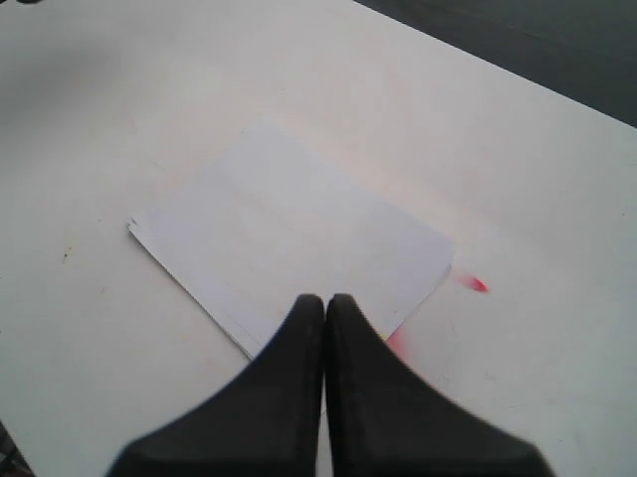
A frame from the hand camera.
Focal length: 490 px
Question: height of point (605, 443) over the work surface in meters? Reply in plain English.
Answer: Its height is 0.000 meters.

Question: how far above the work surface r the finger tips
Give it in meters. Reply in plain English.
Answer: The tips are 0.353 meters up.

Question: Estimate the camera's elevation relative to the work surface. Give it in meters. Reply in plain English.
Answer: It's 0.470 meters up.

